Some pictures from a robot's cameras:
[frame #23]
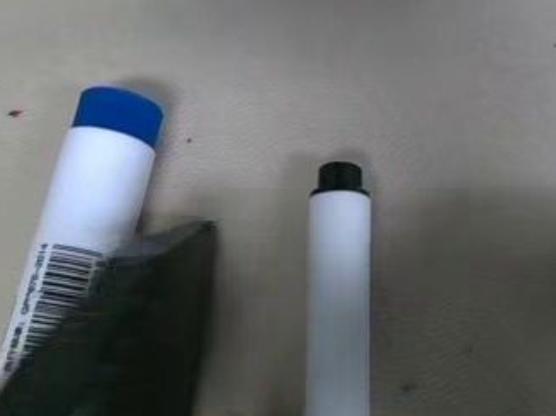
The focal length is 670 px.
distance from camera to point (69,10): 13.1 cm
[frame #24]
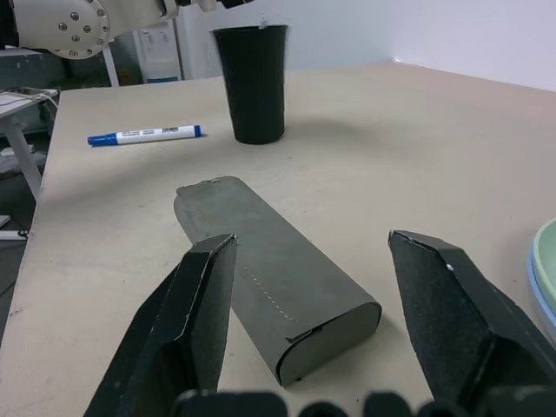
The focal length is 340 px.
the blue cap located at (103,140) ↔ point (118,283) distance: 25.3 cm
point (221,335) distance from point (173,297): 2.0 cm
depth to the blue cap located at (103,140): 39.8 cm
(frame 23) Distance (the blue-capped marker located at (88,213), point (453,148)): 5.9 cm
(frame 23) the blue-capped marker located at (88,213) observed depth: 10.4 cm
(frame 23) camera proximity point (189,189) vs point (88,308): point (88,308)
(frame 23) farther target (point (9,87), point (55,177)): point (9,87)
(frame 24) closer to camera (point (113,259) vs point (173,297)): point (173,297)
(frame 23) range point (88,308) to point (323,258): 3.8 cm
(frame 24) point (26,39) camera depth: 25.5 cm
